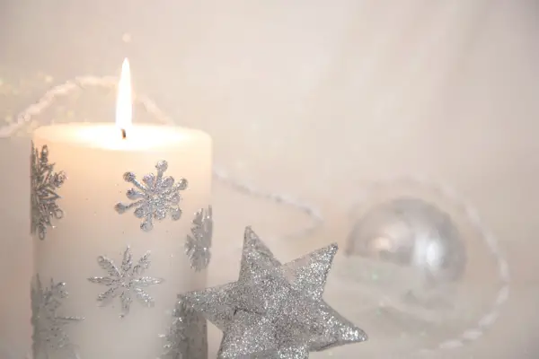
How long is the candle flame?
a: 3.1 centimeters
b: 1.9 centimeters
Answer:
a
Camera distance of the candle flame?
a: 40.4 centimeters
b: 110.1 centimeters
c: 66.7 centimeters
d: 181.8 centimeters
Answer:
a
How wide does the candle flame measure? Use centimeters.
Answer:
0.6 centimeters
How far back from the lens is the silver glitter snowflake located at (44, 191)?
a: 38.8 centimeters
b: 257.1 centimeters
c: 136.9 centimeters
d: 72.9 centimeters
Answer:
a
